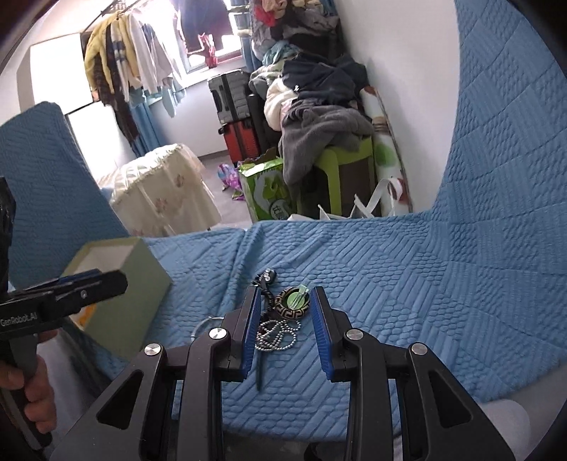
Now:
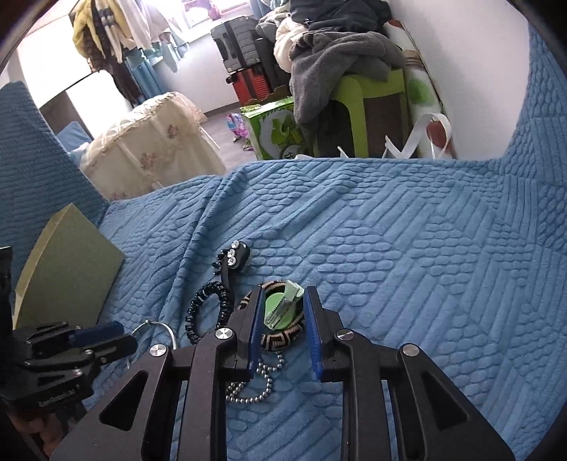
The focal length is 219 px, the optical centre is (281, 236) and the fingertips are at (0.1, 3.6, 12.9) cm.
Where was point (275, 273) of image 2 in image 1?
[290, 285]
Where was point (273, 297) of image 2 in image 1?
[292, 295]
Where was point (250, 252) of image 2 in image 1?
[276, 274]
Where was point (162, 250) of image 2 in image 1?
[212, 276]
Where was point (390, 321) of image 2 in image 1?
[351, 304]
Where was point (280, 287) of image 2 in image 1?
[295, 289]
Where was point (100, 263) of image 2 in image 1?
[154, 283]
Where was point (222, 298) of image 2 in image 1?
[267, 296]
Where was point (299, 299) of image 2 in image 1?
[307, 293]
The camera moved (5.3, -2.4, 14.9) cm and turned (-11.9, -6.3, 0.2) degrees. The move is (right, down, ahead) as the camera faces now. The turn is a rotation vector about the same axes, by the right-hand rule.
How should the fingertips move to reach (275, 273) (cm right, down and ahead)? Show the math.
Same point in image 1: (290, 285)
Lens distortion: small
Without the rotation = (290, 285) rotated by (11.9, 6.3, -0.2) degrees = (314, 239)
Shift in x = 314 − 275 = 39 px
Pixels from centre = 314 − 281 = 33 px
Depth = (focal length × move right − pixels from centre × move ahead) / shift = (219 × 5.3 − 33 × 14.9) / 39 = (1160.7 − 491.7) / 39 = 669 / 39 = 17.2 cm
Right of the camera = (x − centre x) × depth / focal length = (275 − 281) × 17.2 / 219 = -0.5 cm
Down from the camera = (y − centre y) × depth / focal length = (273 − 236) × 17.2 / 219 = 2.9 cm
From the fingertips = (right, down, depth) − fingertips = (-0.5, 2.9, 17.2) − (0.1, 3.6, 12.9) = (-0.6, -0.7, 4.3) cm
Between the fingers? no
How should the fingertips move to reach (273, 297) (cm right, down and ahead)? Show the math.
Same point in image 1: (292, 295)
Lens distortion: small
Without the rotation = (292, 295) rotated by (11.9, 6.3, -0.2) degrees = (316, 248)
Shift in y = 248 − 297 = -49 px
Pixels from centre = 248 − 236 = 12 px
Depth = (focal length × move down − pixels from centre × move ahead) / shift = (219 × (-2.4) − 12 × 14.9) / (-49) = (-525.6 − 178.8) / (-49) = -704.4 / (-49) = 14.4 cm
Right of the camera = (x − centre x) × depth / focal length = (273 − 281) × 14.4 / 219 = -0.5 cm
Down from the camera = (y − centre y) × depth / focal length = (297 − 236) × 14.4 / 219 = 4.0 cm
From the fingertips = (right, down, depth) − fingertips = (-0.5, 4.0, 14.4) − (0.1, 3.6, 12.9) = (-0.6, 0.4, 1.5) cm
Between the fingers? maybe
